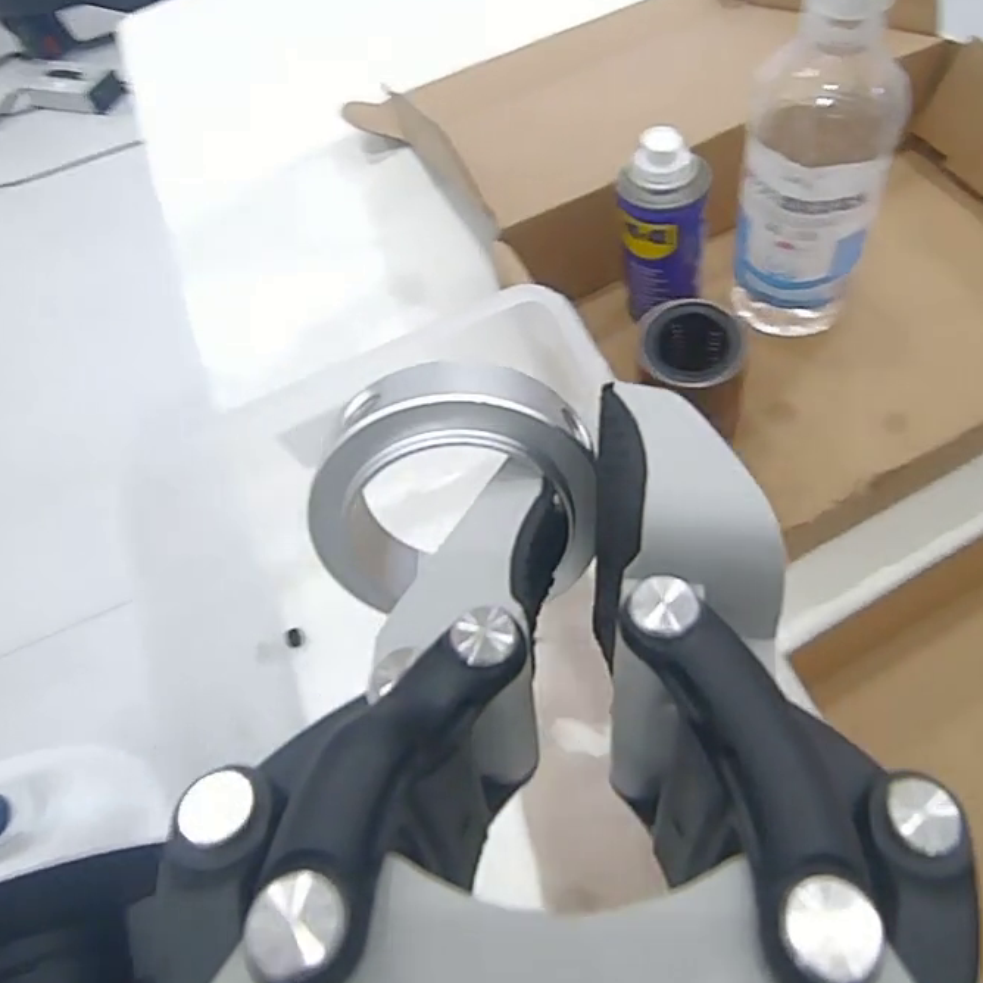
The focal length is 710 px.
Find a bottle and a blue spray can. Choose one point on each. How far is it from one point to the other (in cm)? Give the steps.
Bottle: at (832, 103), depth ≈ 28.3 cm
Blue spray can: at (661, 184), depth ≈ 33.0 cm
Offset in the image plane ≈ 6.6 cm
Depth offset = 33.0 − 28.3 = 4.7 cm
Straight-line distance = √(offset in the image plane² + depth offset²) = √(6.6² + 4.7²) = 8.1 cm
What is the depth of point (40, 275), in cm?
162.1
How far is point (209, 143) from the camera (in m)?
0.564
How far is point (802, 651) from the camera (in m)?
0.260
